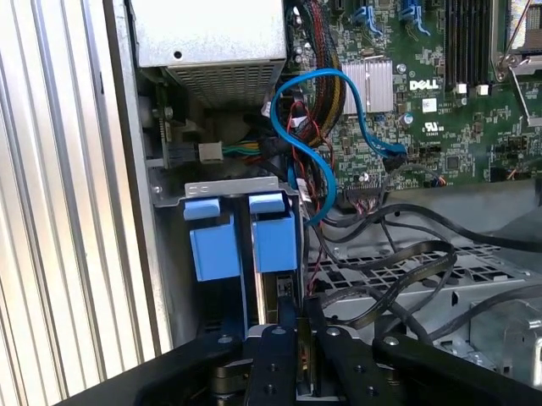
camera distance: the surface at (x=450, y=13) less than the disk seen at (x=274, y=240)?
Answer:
no
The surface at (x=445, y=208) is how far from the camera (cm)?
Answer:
The surface at (x=445, y=208) sits about 32.7 centimetres away.
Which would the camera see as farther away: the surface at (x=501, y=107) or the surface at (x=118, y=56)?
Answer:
Probably the surface at (x=501, y=107).
